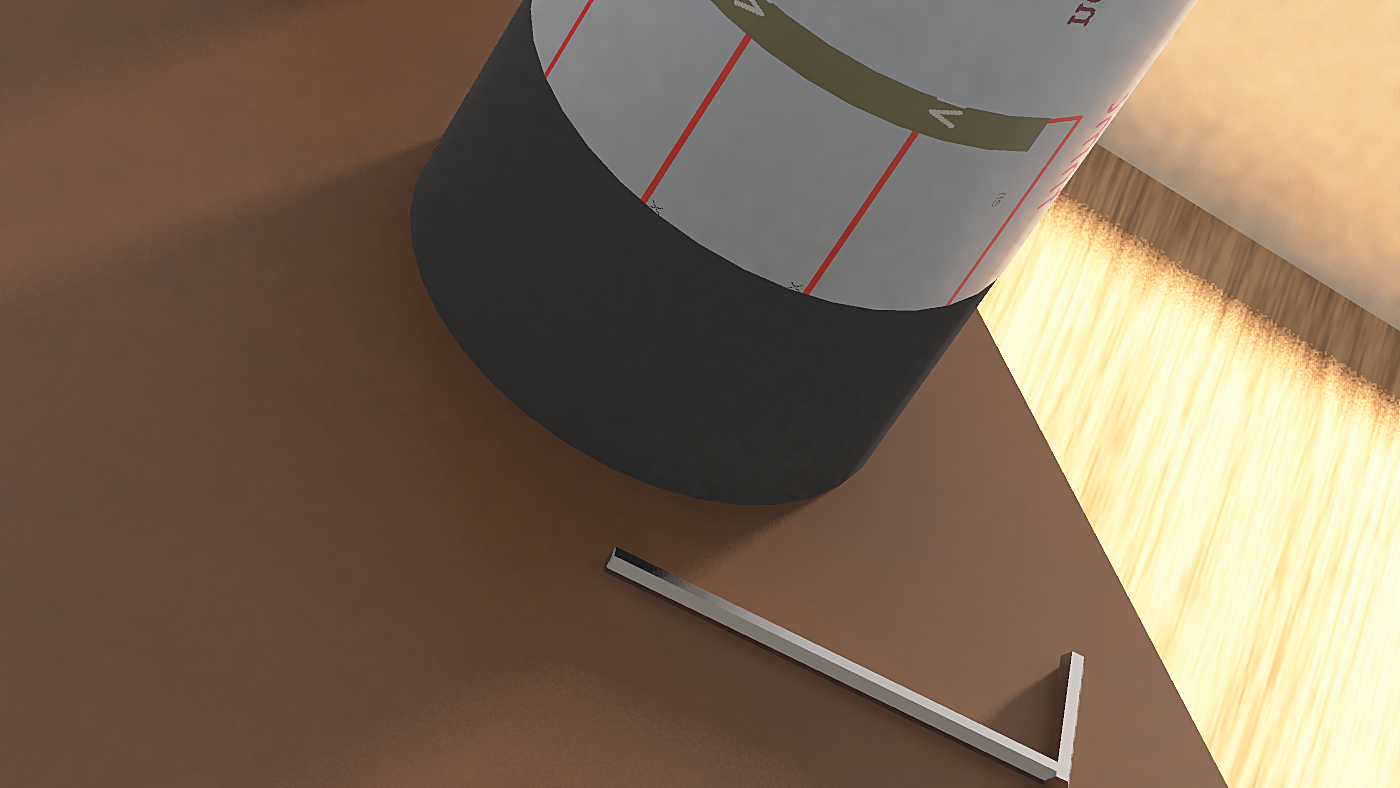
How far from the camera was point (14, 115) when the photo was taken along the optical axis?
62.2cm

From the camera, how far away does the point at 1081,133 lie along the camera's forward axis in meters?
0.604

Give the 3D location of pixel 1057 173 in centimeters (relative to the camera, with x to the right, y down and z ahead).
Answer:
(4.7, -2.9, 60.9)

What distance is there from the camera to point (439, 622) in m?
0.592

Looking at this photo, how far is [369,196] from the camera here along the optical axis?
64.5cm

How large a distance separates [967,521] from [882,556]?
2.0 centimetres

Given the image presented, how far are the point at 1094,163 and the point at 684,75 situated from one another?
1.318m

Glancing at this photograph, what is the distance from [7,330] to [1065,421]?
1198 millimetres

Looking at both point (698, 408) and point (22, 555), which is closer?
point (22, 555)

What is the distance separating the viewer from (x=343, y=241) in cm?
63.6

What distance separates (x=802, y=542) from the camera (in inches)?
25.08

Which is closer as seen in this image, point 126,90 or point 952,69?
point 952,69

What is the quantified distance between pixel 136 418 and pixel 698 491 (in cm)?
8.3

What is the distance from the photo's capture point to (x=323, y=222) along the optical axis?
637mm

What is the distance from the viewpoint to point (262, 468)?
596 mm

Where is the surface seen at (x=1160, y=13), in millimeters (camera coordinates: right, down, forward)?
(59, -49, 589)

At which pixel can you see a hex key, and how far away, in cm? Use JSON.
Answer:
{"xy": [870, 681], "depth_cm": 61.8}

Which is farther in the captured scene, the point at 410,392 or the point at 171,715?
the point at 410,392
